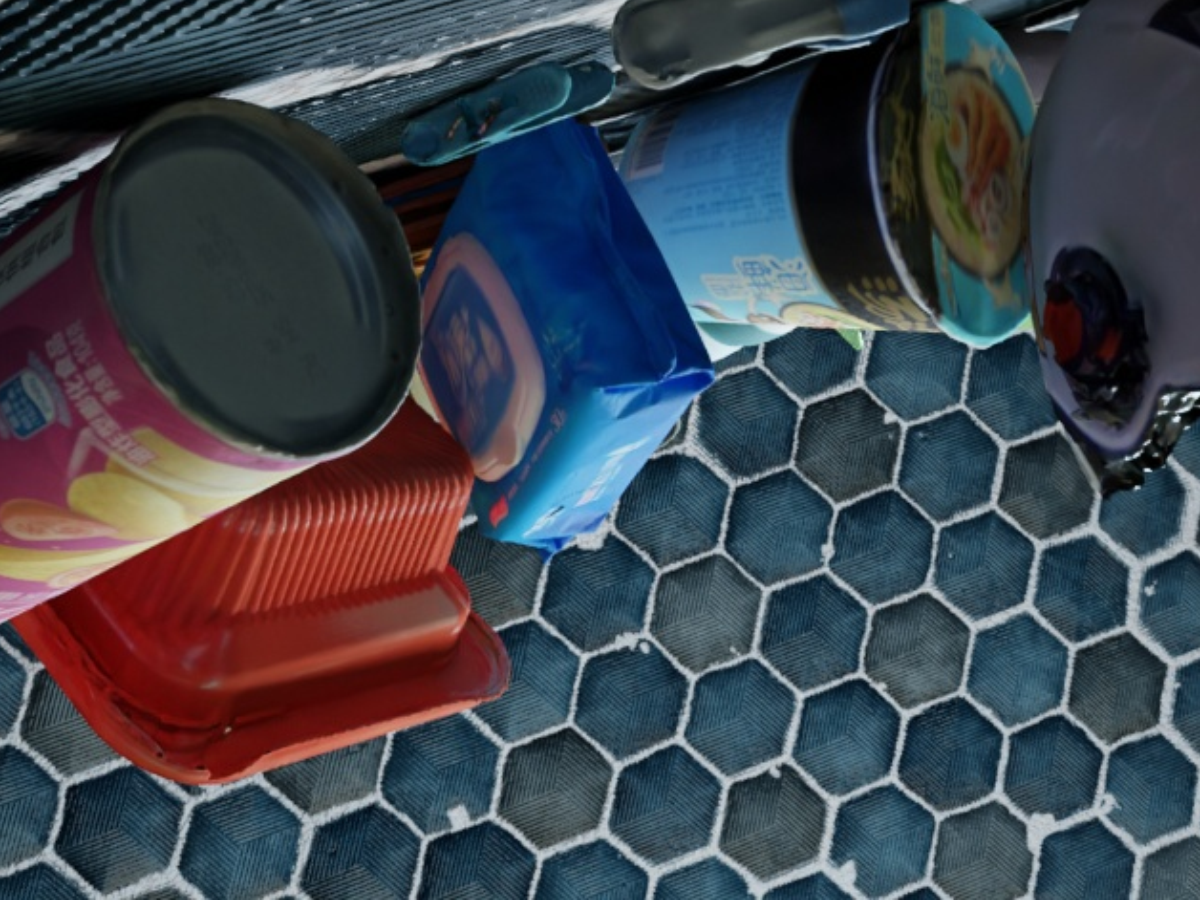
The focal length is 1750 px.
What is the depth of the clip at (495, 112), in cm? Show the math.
Opposite edges: (401, 148), (612, 70)
Real size ≈ 5.5 cm
Size in the image = √((612 − 401)² + (148 − 70)²) = 225 px
Depth = focal length × real size / size in the image = 1750 × 5.5 / 225 = 42.8 cm
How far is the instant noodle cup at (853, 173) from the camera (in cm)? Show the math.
Opposite edges: (619, 173), (1027, 173)
Real size ≈ 14.0 cm
Size in the image = 1027 − 619 = 408 px
Depth = focal length × real size / size in the image = 1750 × 14.0 / 408 = 60.0 cm
